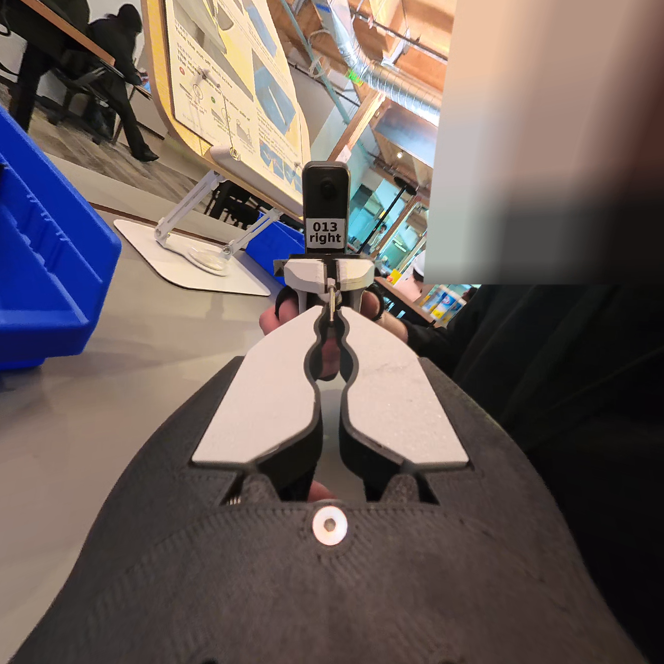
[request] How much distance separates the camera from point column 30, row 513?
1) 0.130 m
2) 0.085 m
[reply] 1)
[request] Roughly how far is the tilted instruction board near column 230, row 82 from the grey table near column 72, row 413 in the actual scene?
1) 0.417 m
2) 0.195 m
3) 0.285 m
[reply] 1)
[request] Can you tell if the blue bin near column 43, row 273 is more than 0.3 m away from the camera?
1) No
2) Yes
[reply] 1)
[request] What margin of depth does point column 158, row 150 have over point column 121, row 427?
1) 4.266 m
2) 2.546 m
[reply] 1)
